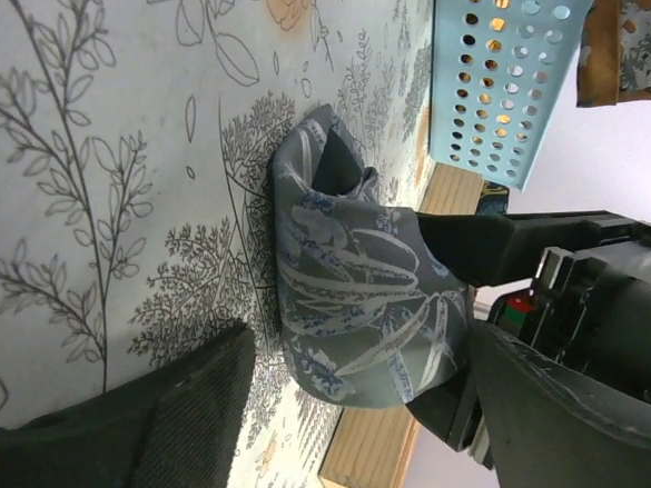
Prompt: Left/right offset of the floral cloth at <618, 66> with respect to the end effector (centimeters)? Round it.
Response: 12 centimeters right

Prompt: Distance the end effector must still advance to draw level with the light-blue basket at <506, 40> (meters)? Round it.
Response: approx. 0.20 meters

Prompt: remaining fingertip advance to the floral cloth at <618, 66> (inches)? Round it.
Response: approx. 5 inches

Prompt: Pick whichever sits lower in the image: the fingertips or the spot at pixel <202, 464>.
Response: the spot at pixel <202, 464>

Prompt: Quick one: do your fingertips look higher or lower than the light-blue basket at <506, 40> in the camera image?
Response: lower

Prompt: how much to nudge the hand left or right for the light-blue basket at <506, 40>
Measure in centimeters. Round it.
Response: 8 centimeters right

